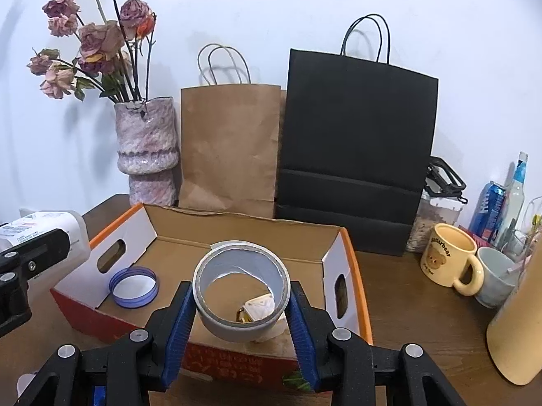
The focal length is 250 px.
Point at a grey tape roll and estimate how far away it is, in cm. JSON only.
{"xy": [231, 328], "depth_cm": 9.6}
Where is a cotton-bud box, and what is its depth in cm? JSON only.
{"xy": [66, 221], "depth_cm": 13.7}
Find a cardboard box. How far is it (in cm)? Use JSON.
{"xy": [335, 255], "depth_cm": 33.4}
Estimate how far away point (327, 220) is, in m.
0.41
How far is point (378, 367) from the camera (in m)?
0.06
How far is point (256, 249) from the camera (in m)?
0.12
